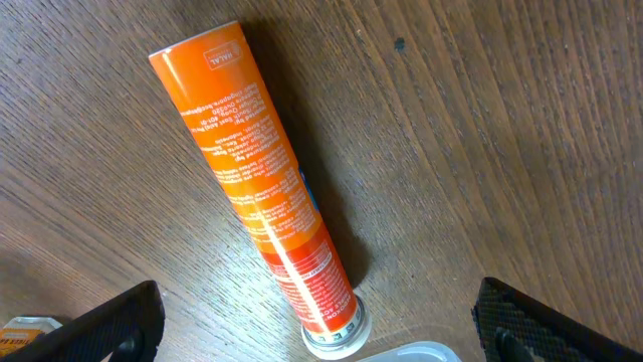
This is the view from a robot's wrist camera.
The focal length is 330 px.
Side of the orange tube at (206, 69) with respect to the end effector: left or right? left
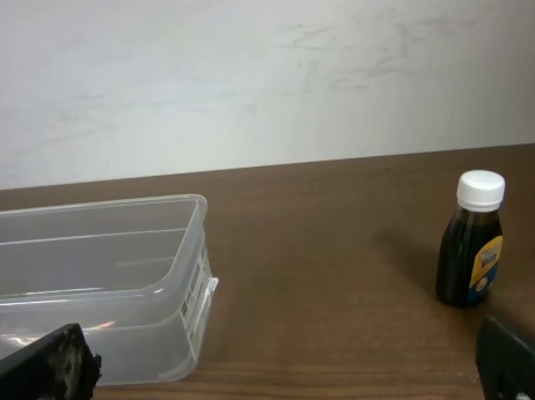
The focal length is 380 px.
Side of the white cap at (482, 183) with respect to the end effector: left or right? right
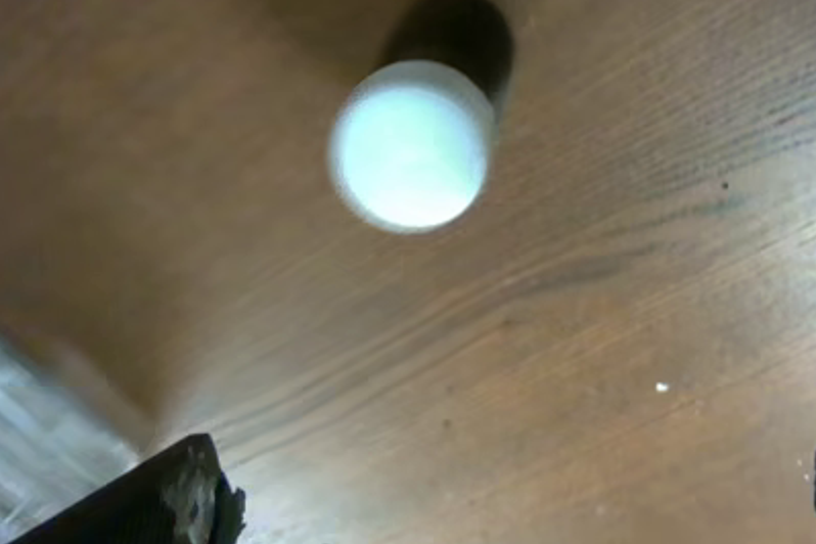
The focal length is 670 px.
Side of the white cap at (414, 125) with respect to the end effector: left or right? left
